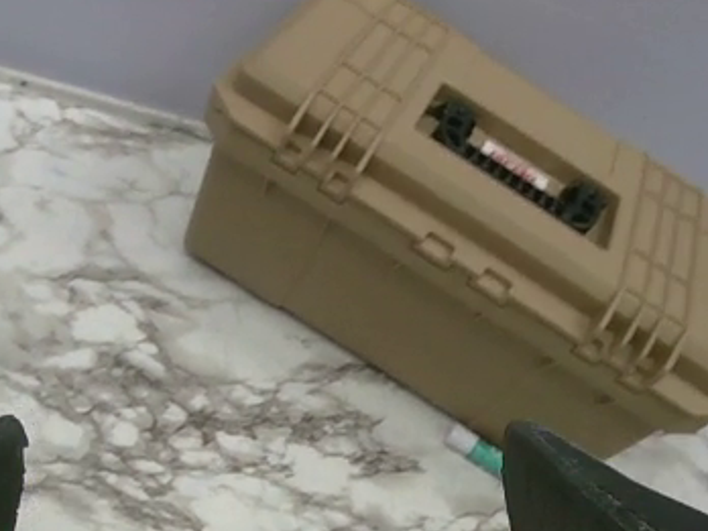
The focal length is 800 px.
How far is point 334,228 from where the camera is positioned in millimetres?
619

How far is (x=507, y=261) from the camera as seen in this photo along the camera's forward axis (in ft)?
1.924

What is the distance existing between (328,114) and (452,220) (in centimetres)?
11.5

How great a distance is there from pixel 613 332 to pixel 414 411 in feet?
0.673

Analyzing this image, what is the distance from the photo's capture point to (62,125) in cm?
75.4

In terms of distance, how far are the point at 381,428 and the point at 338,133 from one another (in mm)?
264

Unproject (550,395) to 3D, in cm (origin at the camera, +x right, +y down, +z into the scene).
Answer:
(15.8, 10.6, 65.0)

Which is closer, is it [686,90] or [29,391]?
[29,391]

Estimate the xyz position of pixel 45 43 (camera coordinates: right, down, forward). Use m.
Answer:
(-0.297, -0.213, 0.767)

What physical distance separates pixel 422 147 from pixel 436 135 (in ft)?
0.118

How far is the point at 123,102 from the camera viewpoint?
81.0cm

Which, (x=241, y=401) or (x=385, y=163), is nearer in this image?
(x=385, y=163)

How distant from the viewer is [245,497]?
592 millimetres

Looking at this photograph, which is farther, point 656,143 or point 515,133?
point 656,143

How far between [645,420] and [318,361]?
272mm

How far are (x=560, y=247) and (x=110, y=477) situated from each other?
363 mm

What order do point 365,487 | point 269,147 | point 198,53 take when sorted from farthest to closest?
point 198,53, point 365,487, point 269,147

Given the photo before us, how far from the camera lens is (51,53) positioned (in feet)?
2.547

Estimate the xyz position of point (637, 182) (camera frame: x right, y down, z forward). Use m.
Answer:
(0.233, -0.067, 0.682)

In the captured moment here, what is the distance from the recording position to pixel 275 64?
0.576 m

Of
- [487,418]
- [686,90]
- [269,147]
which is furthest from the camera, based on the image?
[686,90]

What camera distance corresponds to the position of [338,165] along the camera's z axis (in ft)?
1.881

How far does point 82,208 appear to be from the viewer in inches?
27.64
